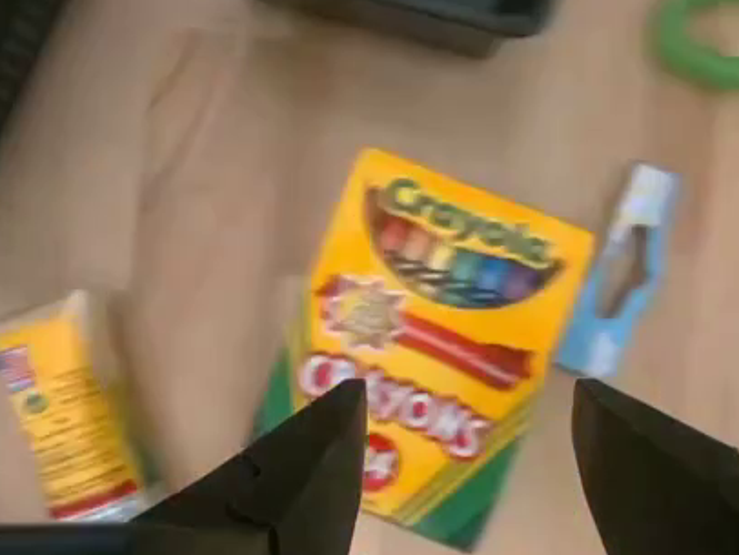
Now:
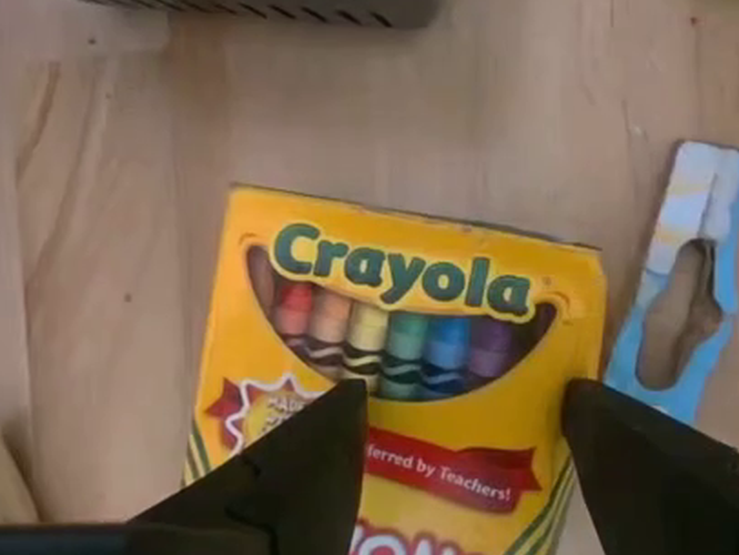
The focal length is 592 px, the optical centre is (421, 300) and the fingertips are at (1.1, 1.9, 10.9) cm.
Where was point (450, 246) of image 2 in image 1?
[501, 212]
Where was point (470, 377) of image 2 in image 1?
[500, 297]
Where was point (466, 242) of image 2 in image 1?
[512, 212]
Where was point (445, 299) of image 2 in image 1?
[492, 245]
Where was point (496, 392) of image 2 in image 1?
[515, 310]
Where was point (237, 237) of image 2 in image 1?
[362, 180]
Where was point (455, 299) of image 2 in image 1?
[499, 247]
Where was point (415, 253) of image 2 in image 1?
[479, 213]
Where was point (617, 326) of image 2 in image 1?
[588, 275]
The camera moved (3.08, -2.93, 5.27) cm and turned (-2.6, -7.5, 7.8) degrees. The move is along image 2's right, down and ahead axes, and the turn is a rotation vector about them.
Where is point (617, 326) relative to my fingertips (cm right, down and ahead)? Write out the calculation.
Same point in image 1: (588, 275)
Lens distortion: small
Corrected for the turn = (588, 275) rotated by (2.6, 7.5, -7.8) degrees = (669, 217)
Parallax in y = 217 − 326 = -109 px
Pixels from centre = 217 − 300 = -83 px
Depth = (focal length × move down − pixels from centre × move ahead) / parallax = (592 × (-2.93) − (-83) × 5.27) / (-109) = (-1734.56 − (-437.41)) / (-109) = -1297.15 / (-109) = 11.9 cm
Right of the camera = (x − centre x) × depth / focal length = (617 − 421) × 11.9 / 592 = 3.9 cm
Down from the camera = (y − centre y) × depth / focal length = (326 − 300) × 11.9 / 592 = 0.5 cm
Offset = (right, down, depth) − fingertips = (3.9, 0.5, 11.9) − (1.1, 1.9, 10.9) = (2.8, -1.4, 1.0) cm
Would the fingertips close on that exact spot? maybe
